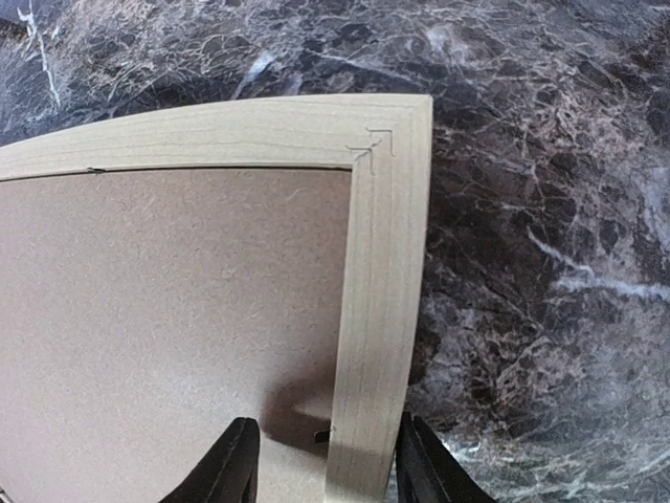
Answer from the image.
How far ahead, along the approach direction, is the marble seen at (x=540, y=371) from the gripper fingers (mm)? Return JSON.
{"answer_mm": 7}
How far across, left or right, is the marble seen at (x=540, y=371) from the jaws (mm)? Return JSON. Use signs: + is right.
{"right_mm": 67}
